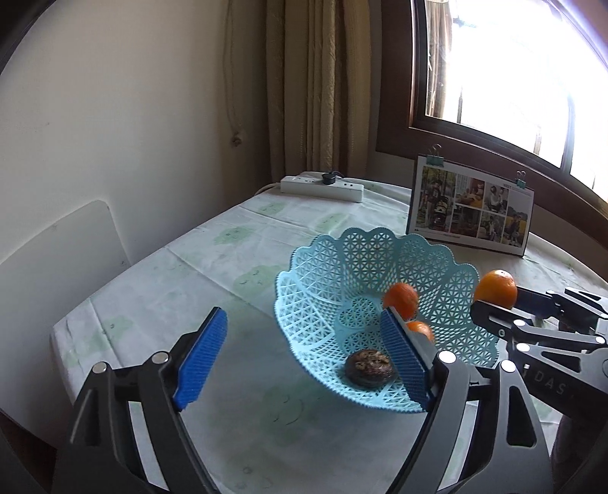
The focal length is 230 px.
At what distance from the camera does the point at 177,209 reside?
622mm

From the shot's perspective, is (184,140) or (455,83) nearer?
(184,140)

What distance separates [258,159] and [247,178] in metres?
0.084

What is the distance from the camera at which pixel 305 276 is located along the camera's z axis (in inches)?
9.26

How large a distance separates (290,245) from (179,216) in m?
0.470

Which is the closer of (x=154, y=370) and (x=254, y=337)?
(x=154, y=370)

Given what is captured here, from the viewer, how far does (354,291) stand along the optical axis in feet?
0.851

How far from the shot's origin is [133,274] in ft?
0.898

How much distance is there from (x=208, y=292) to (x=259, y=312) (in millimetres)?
70

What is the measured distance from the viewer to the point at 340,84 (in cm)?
62.0

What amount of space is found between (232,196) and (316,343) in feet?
2.330

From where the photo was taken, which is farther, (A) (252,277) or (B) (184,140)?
(B) (184,140)

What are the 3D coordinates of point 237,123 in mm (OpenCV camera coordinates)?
(-218, -424, 692)

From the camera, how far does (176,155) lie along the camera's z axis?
558 mm

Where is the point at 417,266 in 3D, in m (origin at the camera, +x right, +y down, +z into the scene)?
(0.141, 0.022, 0.259)

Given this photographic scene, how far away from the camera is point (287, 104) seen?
701mm

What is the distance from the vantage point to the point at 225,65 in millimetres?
547

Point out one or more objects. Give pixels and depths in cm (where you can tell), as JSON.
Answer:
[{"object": "wall", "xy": [133, 113], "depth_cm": 39.5}, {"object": "window", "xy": [524, 68]}]
